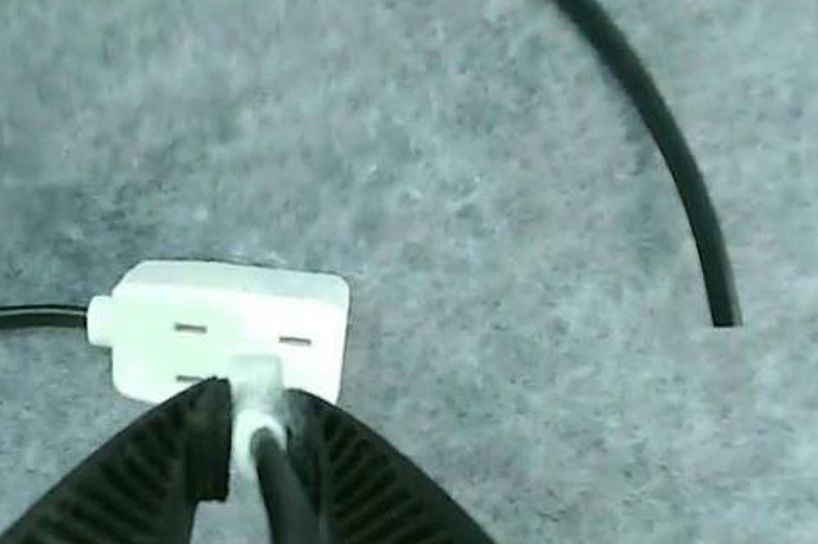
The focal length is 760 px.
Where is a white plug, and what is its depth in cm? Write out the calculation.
Pixel: (176, 321)
Opposite edges: (88, 332), (345, 332)
Span in pixels = 345 - 88 = 257 px
Physical span ≈ 5.2 cm
Depth = focal length × physical span / span in pixels = 760 × 5.2 / 257 = 15.4 cm
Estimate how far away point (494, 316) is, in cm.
15.9
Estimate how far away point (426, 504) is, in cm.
9.9
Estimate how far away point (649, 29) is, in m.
0.14
